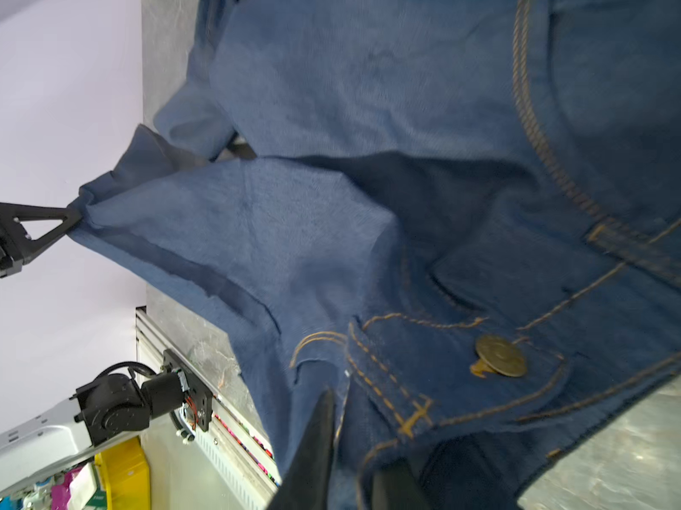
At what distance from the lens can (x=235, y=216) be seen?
32.0 centimetres

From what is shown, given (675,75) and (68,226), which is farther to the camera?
(68,226)

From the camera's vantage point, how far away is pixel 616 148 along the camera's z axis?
0.460 ft

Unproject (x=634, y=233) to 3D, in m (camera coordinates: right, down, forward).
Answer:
(0.146, -0.010, 0.138)

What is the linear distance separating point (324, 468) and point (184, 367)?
0.575m

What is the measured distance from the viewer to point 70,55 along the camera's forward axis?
0.573 m

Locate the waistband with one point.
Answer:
[399, 398]

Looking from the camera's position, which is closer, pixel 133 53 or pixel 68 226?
pixel 68 226

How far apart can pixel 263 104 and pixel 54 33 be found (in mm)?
615

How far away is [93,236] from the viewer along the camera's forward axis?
1.234 ft

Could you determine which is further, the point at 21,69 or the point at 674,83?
the point at 21,69

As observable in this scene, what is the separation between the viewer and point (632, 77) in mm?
133

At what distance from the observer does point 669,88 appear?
12.7 centimetres

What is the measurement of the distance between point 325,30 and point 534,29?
0.149 m

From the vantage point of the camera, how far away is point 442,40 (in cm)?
17.7

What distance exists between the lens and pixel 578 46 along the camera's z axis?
5.64 inches

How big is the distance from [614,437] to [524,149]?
157 mm

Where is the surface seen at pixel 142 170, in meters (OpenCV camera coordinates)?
(-0.275, -0.111, 0.399)
